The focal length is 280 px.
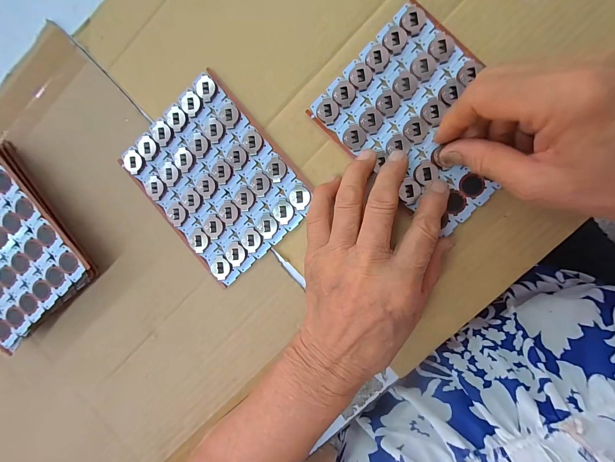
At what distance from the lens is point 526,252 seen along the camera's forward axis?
0.21 meters

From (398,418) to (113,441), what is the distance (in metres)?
0.27

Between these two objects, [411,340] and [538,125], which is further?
[411,340]

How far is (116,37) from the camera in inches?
9.86

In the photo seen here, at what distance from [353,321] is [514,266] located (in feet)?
0.46

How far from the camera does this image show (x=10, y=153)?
0.26m

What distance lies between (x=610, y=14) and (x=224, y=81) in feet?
0.95

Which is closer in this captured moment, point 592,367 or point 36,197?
point 592,367

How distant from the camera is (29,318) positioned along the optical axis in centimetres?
23.2

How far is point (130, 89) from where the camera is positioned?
0.825 ft

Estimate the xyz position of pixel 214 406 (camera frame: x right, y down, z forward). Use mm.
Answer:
(-83, 156, 247)

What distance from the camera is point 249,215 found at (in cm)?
23.6

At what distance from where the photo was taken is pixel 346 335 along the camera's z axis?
0.18 m

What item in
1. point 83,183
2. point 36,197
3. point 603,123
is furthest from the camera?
point 83,183

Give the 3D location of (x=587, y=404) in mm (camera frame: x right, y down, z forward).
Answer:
(166, 102, 165)

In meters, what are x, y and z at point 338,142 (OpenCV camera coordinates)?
(0.025, -0.072, 0.226)

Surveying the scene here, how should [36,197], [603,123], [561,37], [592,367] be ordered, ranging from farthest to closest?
[36,197], [561,37], [592,367], [603,123]

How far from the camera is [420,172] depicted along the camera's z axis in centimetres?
21.5

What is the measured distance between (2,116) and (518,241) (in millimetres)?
471

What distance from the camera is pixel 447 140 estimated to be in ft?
0.67

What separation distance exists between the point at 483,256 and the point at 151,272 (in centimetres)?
28.3

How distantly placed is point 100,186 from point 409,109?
0.30 metres
